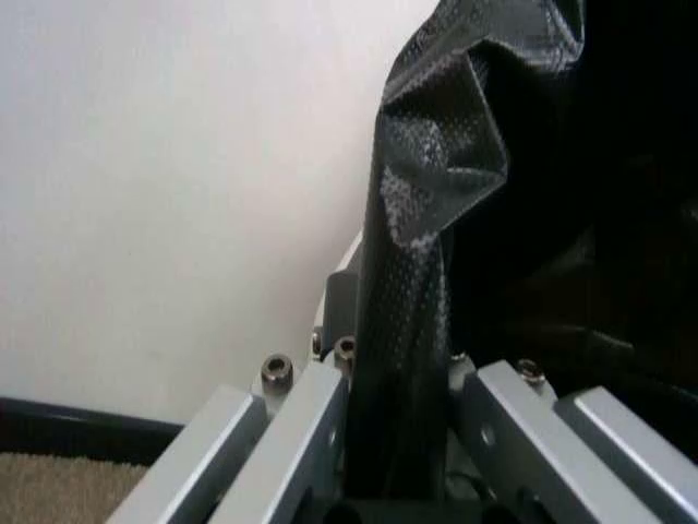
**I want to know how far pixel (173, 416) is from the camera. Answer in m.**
approximately 0.414 meters

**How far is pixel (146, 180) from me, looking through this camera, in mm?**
approximately 305 millimeters

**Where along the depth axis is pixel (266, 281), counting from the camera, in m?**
approximately 0.381 meters

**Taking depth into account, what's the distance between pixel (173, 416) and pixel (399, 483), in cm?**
approximately 40.1 centimeters

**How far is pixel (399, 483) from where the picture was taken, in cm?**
approximately 9.0 centimeters

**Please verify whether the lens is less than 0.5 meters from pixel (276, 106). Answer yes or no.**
yes

